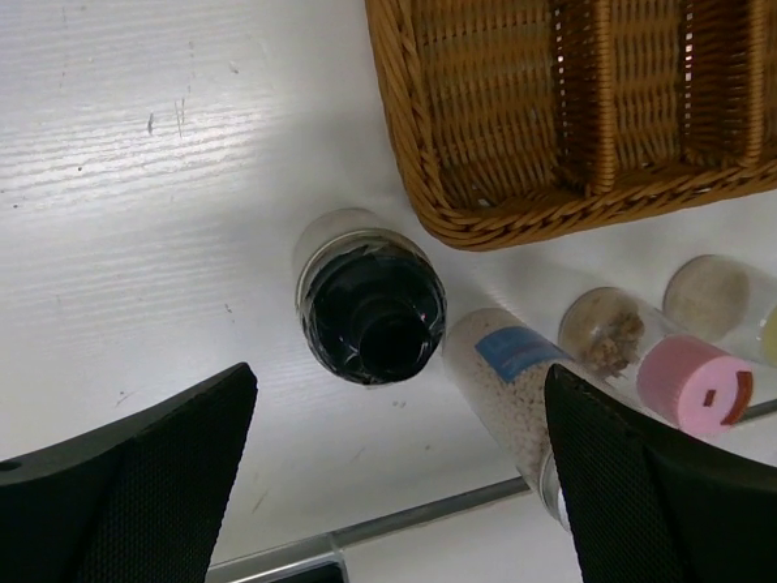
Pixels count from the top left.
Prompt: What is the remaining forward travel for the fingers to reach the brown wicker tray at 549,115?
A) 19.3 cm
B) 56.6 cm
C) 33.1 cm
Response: A

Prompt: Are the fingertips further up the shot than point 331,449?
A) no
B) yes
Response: B

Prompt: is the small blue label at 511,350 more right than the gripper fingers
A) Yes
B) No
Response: A

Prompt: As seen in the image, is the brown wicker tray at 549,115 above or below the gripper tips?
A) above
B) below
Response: A

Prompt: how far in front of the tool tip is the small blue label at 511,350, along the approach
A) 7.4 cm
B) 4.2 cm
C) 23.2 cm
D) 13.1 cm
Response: A

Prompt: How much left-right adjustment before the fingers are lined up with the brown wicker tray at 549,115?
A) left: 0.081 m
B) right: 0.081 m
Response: B

